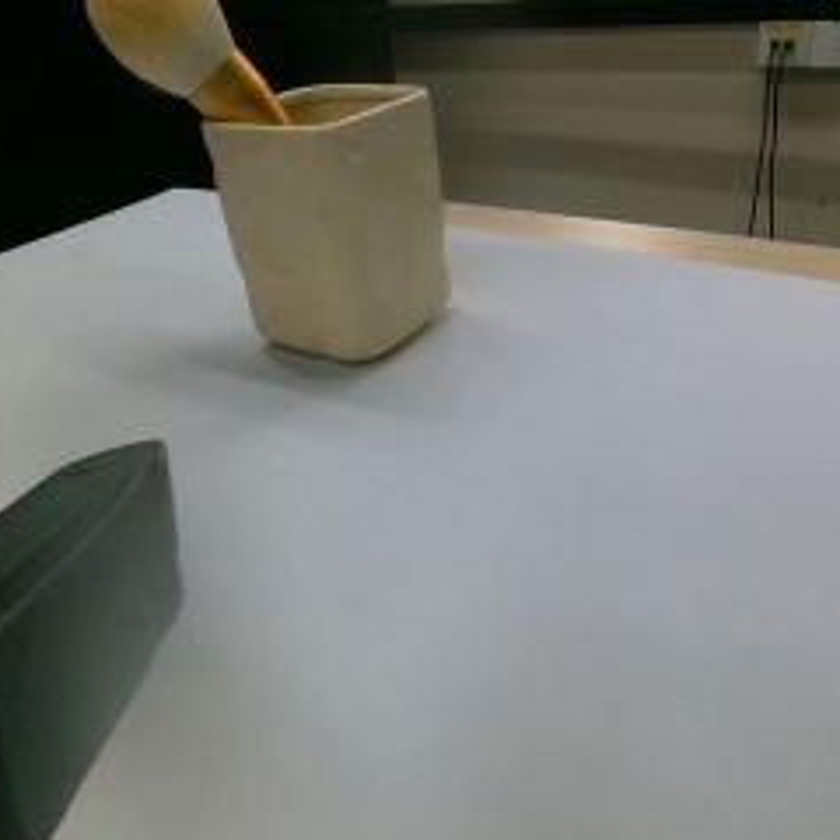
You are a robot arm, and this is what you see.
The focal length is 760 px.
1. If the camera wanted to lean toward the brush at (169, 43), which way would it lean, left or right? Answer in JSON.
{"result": "left"}
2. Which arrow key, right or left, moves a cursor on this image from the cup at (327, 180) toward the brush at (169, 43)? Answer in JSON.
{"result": "left"}
